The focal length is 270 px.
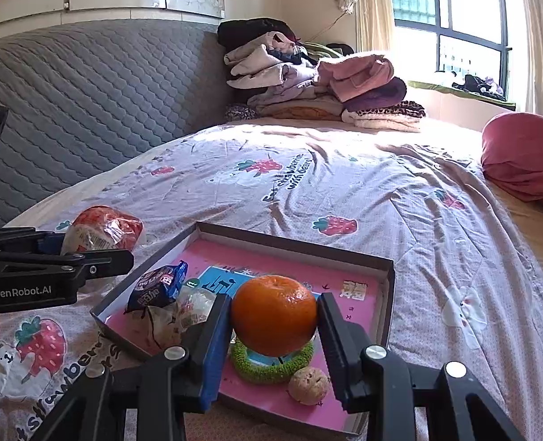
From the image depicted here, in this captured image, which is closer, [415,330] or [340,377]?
[340,377]

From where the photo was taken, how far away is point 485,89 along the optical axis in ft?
6.397

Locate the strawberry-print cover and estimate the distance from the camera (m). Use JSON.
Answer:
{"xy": [368, 194], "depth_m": 0.529}

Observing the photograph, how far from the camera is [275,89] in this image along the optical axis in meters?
1.232

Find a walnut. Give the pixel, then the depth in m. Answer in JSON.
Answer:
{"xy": [309, 383], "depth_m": 0.187}

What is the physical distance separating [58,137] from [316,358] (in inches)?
35.21

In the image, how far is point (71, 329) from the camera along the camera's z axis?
263mm

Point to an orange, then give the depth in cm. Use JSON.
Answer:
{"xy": [274, 315], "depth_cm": 10.4}

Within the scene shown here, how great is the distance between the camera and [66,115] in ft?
2.097

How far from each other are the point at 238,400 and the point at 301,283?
0.599ft

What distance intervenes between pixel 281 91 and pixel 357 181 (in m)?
0.859

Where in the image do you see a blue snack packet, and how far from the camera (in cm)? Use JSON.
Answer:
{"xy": [157, 285], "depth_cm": 25.8}

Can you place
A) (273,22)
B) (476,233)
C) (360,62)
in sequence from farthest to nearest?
(273,22) → (360,62) → (476,233)

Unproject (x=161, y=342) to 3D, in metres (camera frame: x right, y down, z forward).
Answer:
(-0.106, 0.117, 0.229)

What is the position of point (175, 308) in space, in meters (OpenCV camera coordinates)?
(-0.100, 0.090, 0.261)

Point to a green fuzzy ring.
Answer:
(274, 371)

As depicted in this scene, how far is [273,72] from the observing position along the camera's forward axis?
1.167 m

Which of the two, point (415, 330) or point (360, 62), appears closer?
point (415, 330)

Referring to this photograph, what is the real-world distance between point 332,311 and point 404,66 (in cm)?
336.2

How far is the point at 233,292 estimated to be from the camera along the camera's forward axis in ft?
1.063

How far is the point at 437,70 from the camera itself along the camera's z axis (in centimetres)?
242.1

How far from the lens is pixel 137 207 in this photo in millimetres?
537
